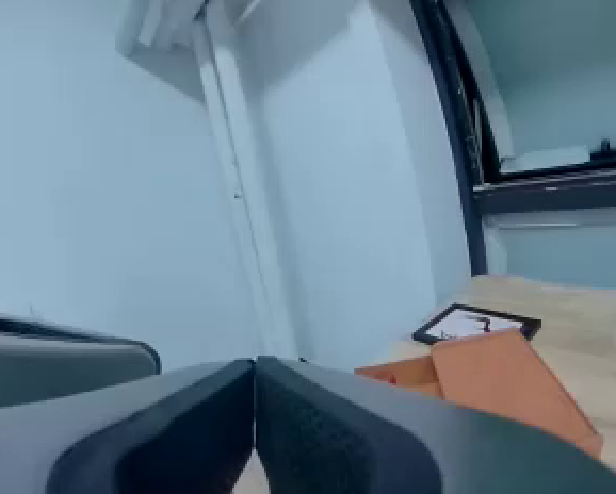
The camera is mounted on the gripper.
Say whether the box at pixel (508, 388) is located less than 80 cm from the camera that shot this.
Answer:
Yes.
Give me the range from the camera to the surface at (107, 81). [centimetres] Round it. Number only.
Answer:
132
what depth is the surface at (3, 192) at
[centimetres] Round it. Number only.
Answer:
107
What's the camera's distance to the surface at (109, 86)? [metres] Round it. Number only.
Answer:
1.32
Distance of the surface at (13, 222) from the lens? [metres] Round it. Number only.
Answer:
1.12
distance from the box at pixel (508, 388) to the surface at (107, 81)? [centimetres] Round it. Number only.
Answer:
189
